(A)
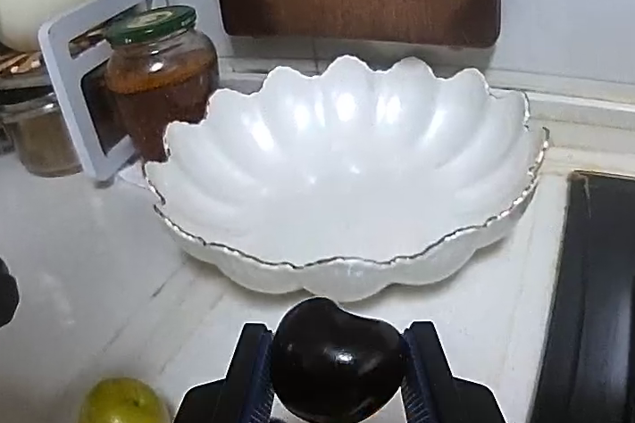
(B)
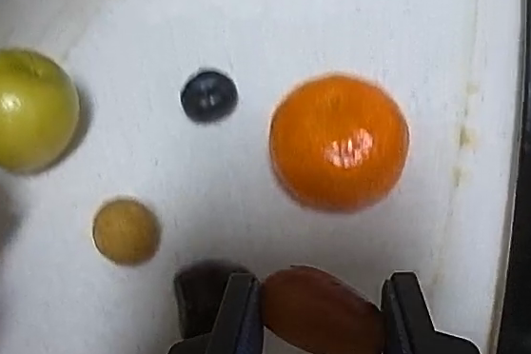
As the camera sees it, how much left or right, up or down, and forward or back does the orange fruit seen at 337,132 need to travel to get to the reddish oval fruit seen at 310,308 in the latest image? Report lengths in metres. Left 0.007 metres, down 0.035 metres and back 0.061 metres.
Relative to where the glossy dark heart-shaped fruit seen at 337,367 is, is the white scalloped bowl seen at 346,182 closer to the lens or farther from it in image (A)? Farther.
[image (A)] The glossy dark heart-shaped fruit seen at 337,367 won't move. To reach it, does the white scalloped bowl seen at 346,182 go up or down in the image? Down.
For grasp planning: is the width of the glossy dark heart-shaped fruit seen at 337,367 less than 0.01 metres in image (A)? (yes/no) No.
